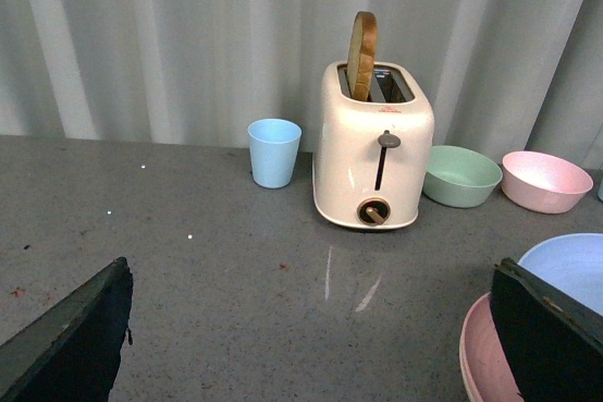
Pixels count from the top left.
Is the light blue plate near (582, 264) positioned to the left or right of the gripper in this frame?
Right.
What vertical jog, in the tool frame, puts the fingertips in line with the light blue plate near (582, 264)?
Down by 21.1 cm.
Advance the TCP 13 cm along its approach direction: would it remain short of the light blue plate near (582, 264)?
Yes.
